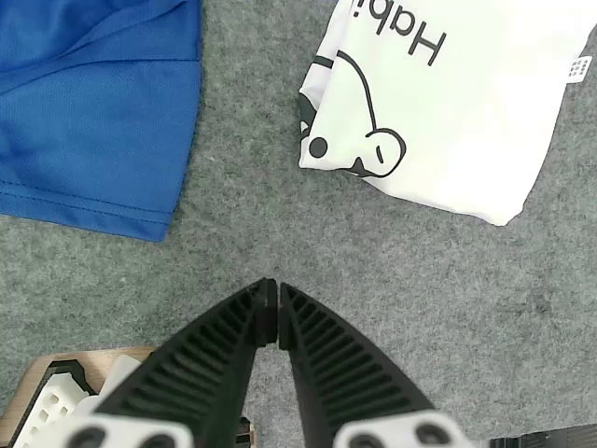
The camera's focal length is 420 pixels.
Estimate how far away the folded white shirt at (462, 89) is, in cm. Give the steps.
True size ≈ 14.1 cm
Edges: (318, 49), (556, 116)
Size in the image = sqrt((556 - 318)^2 + (116 - 49)^2) = 247 px
Distance from the camera = focal length * true size / size in the image = 420 * 14.1 / 247 = 24.0 cm
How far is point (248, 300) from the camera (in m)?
0.126
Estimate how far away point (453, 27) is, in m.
0.228
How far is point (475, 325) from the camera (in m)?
0.295
